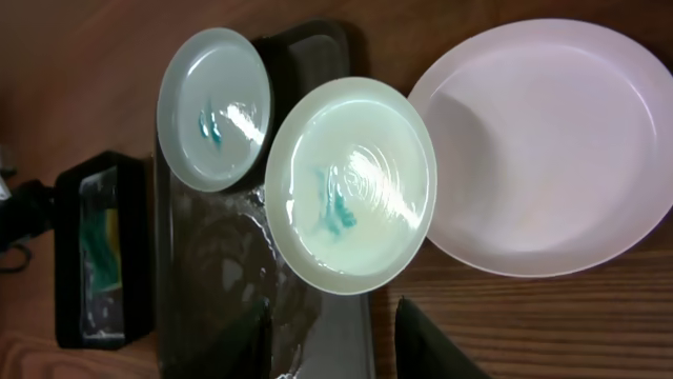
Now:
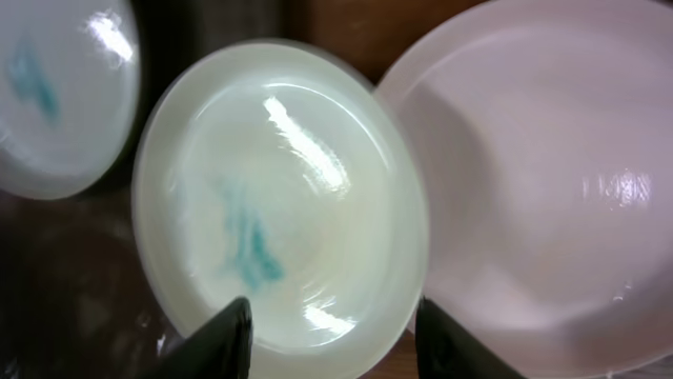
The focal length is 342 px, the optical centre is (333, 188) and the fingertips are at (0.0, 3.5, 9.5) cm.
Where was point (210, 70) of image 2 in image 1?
[310, 100]
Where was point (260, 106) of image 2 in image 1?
[340, 118]
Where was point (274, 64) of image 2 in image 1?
[348, 91]
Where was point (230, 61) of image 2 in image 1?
[322, 93]
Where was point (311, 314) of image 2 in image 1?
[374, 246]
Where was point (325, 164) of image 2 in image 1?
[379, 148]
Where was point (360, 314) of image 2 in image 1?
[406, 240]
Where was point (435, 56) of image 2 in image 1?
[445, 74]
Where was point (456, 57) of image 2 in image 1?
[460, 72]
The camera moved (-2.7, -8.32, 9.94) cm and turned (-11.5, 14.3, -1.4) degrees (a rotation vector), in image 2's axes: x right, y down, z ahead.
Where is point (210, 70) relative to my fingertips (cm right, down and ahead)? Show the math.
In image 1: (310, 100)
Lens distortion: small
Without the rotation = (310, 100) rotated by (11.5, -14.3, 1.4) degrees = (218, 13)
Disparity in y = 13 - 70 = -57 px
Pixels from centre = 13 - 188 = -175 px
Depth = (focal length * move down - pixels from centre * move ahead) / disparity = (342 * (-8.32) - (-175) * 9.94) / (-57) = (-2845.44 - (-1739.5)) / (-57) = -1105.94 / (-57) = 19.4 cm
Right of the camera = (x - centre x) * depth / focal length = (210 - 333) * 19.4 / 342 = -7.0 cm
Down from the camera = (y - centre y) * depth / focal length = (70 - 188) * 19.4 / 342 = -6.7 cm
From the fingertips = (right, down, depth) - fingertips = (-7.0, -6.7, 19.4) - (0.0, 3.5, 9.5) = (-7.0, -10.2, 9.9) cm
Is that point where the fingertips would close? no
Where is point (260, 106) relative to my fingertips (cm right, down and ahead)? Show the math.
In image 1: (340, 118)
Lens distortion: small
Without the rotation = (340, 118) rotated by (11.5, -14.3, 1.4) degrees = (253, 38)
Disparity in y = 38 - 106 = -68 px
Pixels from centre = 38 - 188 = -150 px
Depth = (focal length * move down - pixels from centre * move ahead) / disparity = (342 * (-8.32) - (-150) * 9.94) / (-68) = (-2845.44 - (-1491)) / (-68) = -1354.44 / (-68) = 19.9 cm
Right of the camera = (x - centre x) * depth / focal length = (260 - 333) * 19.9 / 342 = -4.2 cm
Down from the camera = (y - centre y) * depth / focal length = (106 - 188) * 19.9 / 342 = -4.8 cm
From the fingertips = (right, down, depth) - fingertips = (-4.2, -4.8, 19.9) - (0.0, 3.5, 9.5) = (-4.2, -8.3, 10.4) cm
Is that point where the fingertips would close? no
